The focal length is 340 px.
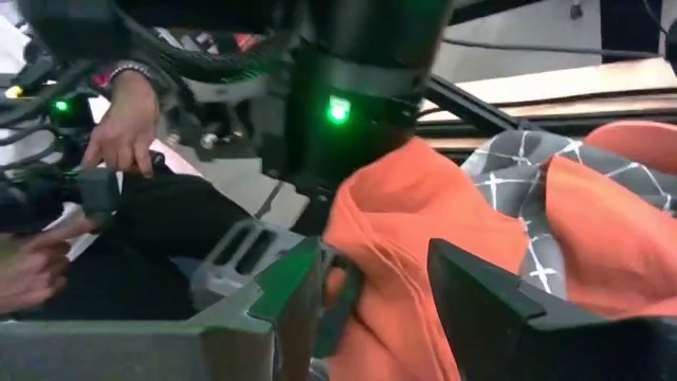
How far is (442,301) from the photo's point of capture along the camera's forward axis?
0.306ft

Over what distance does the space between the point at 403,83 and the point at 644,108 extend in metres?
0.384

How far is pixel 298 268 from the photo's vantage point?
0.081 m

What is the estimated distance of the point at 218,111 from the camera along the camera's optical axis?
0.154 m

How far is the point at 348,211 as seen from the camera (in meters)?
0.134

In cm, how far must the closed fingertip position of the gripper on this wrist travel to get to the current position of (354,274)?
2.4

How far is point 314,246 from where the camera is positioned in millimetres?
98

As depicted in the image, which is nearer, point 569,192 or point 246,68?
point 246,68

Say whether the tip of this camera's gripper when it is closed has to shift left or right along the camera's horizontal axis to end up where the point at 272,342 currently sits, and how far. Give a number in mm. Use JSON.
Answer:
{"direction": "left", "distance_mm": 23}

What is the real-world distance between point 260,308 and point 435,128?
0.476 meters

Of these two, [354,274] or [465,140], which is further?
[465,140]

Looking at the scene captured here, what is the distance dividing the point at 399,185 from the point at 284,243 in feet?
0.191

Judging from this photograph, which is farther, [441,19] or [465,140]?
[465,140]

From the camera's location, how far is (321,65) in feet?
0.432

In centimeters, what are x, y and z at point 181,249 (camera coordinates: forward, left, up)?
(74.4, 35.1, -12.4)

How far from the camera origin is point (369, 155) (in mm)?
152

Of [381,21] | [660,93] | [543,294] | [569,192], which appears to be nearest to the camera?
[543,294]

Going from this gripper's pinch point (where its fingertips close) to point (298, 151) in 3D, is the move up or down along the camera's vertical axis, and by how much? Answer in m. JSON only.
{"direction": "up", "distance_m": 0.037}

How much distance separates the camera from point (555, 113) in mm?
423

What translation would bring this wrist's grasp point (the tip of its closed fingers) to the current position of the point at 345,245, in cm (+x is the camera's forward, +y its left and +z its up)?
(1.9, 0.9, -0.1)

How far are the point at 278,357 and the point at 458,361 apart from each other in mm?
48

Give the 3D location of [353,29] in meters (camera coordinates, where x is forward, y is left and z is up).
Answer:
(0.121, -0.004, 0.058)

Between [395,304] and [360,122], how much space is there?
7.3 centimetres

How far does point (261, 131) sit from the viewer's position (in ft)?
0.523

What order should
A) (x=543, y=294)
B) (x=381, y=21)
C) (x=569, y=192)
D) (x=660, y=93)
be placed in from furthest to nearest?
(x=660, y=93) > (x=569, y=192) > (x=381, y=21) > (x=543, y=294)

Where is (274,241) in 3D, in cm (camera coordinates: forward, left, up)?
(12.8, 2.5, -1.8)
